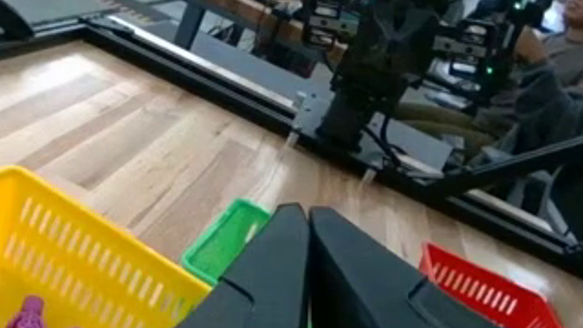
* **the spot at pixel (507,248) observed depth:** 75.8 centimetres
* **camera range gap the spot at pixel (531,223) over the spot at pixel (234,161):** 19.6 centimetres
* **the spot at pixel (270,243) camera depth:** 8.7 centimetres
